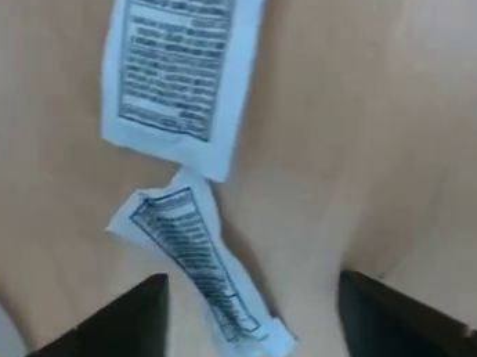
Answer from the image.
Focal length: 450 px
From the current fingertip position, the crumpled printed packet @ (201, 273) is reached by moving 1.3 centimeters to the left, 0.1 centimeters up and 0.5 centimeters forward.
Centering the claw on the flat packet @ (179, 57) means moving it 1.7 centimeters to the left and 5.3 centimeters up.
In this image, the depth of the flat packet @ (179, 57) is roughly 8.9 centimeters.
